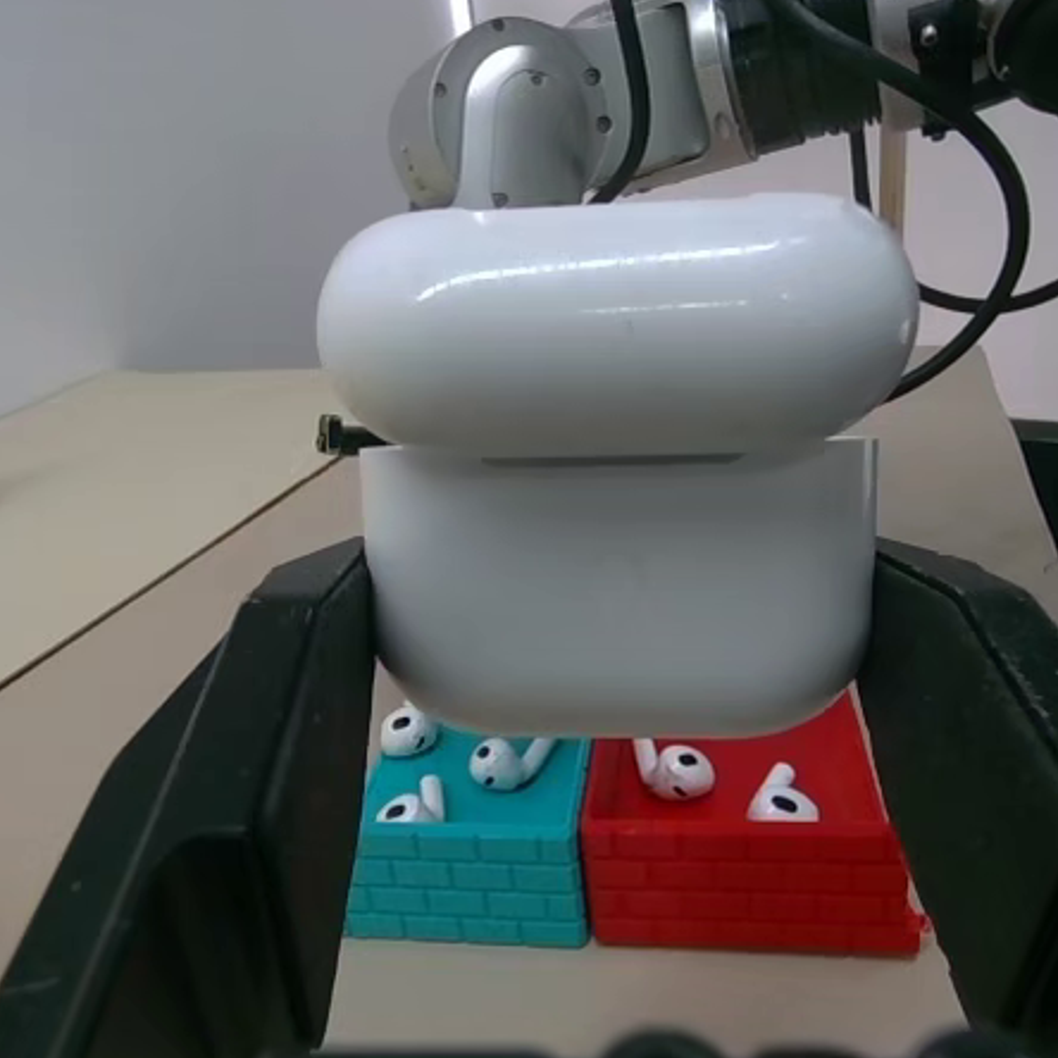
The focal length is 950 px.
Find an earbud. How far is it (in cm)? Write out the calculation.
Position in the image: (680, 773)
Edges: (639, 769), (713, 769)
Span in pixels = 713 - 639 = 74 px
Actual span ≈ 2.0 cm
Depth = focal length · actual span / span in pixels = 950 · 2.0 / 74 = 25.7 cm
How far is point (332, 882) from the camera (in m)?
0.075
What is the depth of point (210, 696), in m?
0.069
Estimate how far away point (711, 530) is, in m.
0.086
